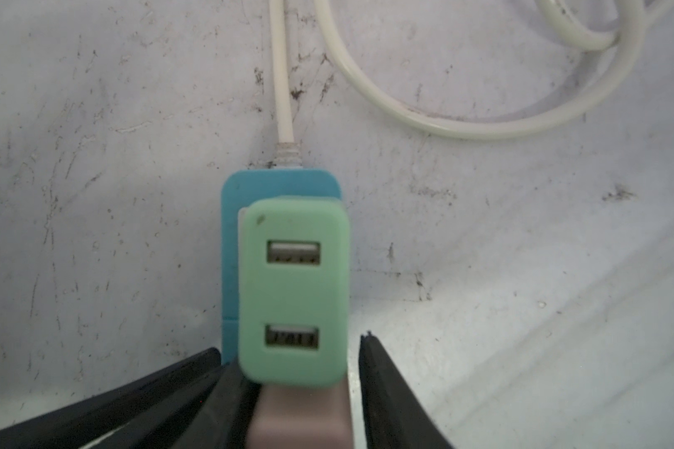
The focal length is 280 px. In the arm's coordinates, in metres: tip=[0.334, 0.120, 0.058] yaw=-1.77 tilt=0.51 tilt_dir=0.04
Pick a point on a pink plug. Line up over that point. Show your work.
Pink plug: at (299, 420)
Spot straight below the gripper: (304, 352)
Error right in the image ≈ 0.002 m
Error up in the image ≈ -0.001 m
Image right, in the arm's axes = (cos(yaw), sin(yaw)) = (cos(-1.77), sin(-1.77)) = (-0.198, -0.980)
Image up, in the arm's axes = (-sin(yaw), cos(yaw)) = (0.980, -0.198)
Move = error right × image right + error up × image up = 0.002 × (-0.198, -0.980) + (-0.001) × (0.980, -0.198) = (-0.001, -0.002) m
Target = tip + move = (0.334, 0.120) + (-0.001, -0.002) = (0.333, 0.118) m
Length of the move = √((-0.001)² + (-0.002)²) = 0.002 m
Lined up before the move (within 0.02 m)? 0.002 < 0.02, so yes
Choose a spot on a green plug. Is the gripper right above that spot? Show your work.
Green plug: at (293, 292)
Spot straight below the gripper: (304, 352)
Error right in the image ≈ 0.001 m
Error up in the image ≈ 0.029 m
Image right, in the arm's axes = (cos(yaw), sin(yaw)) = (cos(-1.77), sin(-1.77)) = (-0.198, -0.980)
Image up, in the arm's axes = (-sin(yaw), cos(yaw)) = (0.980, -0.198)
Move = error right × image right + error up × image up = 0.001 × (-0.198, -0.980) + 0.029 × (0.980, -0.198) = (0.028, -0.007) m
Target = tip + move = (0.334, 0.120) + (0.028, -0.007) = (0.362, 0.113) m
Length of the move = √(0.028² + (-0.007)²) = 0.029 m
Lined up (within 0.02 m)? 0.029 ≥ 0.02, so no
